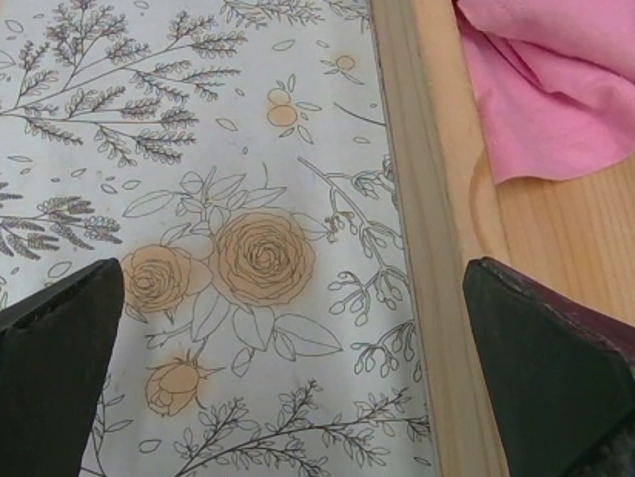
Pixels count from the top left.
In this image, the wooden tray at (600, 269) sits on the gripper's right.
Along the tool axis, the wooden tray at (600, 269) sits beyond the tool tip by 0.051 m.
